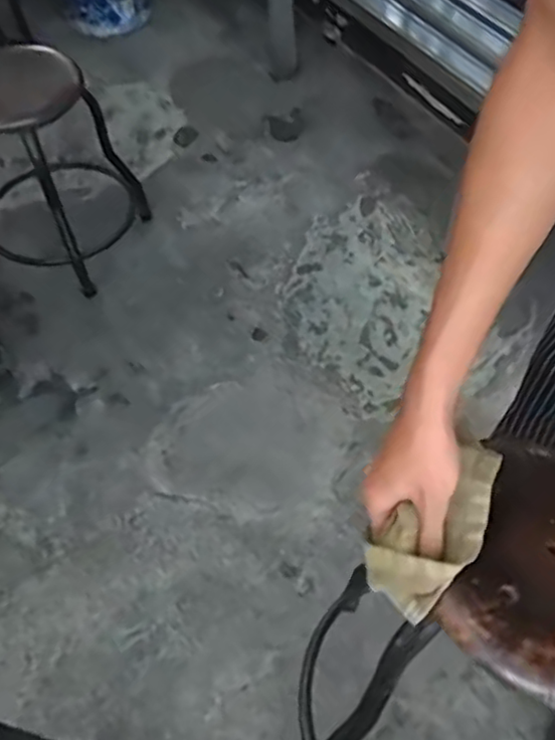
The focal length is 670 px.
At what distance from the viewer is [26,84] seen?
1.157 meters

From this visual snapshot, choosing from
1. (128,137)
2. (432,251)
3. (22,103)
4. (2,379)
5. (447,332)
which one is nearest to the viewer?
(447,332)

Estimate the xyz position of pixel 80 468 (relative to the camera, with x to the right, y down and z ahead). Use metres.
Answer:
(-0.341, 0.169, 1.204)

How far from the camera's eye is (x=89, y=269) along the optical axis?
1.396 m

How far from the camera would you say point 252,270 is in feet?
4.820

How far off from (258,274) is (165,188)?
34.5 cm

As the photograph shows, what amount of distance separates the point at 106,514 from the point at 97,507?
0.072 ft

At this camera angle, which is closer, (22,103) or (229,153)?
(22,103)

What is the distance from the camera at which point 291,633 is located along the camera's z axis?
1.040 metres

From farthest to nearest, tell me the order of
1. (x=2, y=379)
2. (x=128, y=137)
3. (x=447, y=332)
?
(x=128, y=137) > (x=2, y=379) > (x=447, y=332)

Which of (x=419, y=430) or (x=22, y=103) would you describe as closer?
(x=419, y=430)

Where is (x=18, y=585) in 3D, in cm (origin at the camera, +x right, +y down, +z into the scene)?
(-40.2, 33.5, 109.3)

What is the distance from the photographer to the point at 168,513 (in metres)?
1.151

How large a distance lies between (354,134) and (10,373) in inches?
41.50

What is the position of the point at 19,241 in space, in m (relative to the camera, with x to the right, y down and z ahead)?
(-0.604, -0.304, 1.608)

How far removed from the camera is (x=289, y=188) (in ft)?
5.283

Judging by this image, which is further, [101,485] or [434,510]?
[101,485]

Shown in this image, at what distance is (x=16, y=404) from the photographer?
1284 mm

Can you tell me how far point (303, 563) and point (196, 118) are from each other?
125.7cm

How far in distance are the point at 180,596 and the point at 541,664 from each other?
0.708 m

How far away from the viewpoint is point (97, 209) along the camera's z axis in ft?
5.476

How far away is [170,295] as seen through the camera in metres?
1.405

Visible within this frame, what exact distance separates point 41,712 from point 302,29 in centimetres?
185.8
